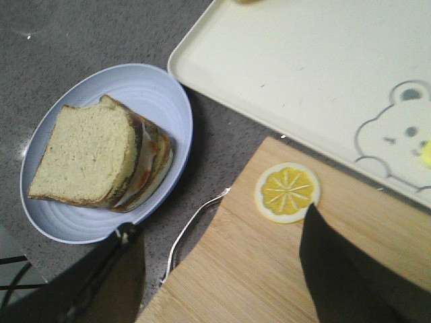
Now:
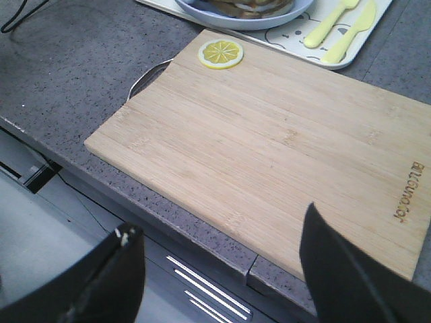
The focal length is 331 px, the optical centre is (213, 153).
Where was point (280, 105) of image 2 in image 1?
hidden
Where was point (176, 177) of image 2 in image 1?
out of view
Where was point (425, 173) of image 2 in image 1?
out of view
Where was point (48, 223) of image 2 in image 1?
hidden
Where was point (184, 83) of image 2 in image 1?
[237, 249]
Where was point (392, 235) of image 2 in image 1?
out of view
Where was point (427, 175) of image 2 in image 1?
out of view
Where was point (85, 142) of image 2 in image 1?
out of view
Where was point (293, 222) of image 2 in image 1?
out of view
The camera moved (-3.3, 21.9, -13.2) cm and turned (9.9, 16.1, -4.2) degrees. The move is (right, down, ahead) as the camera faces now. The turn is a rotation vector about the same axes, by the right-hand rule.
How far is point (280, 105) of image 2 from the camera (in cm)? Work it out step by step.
Match in image 1: hidden, so can't triangulate
Estimated depth ≈ 37.7 cm
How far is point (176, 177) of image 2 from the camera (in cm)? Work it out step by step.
Match in image 1: out of view, so can't triangulate
Estimated depth ≈ 32.9 cm
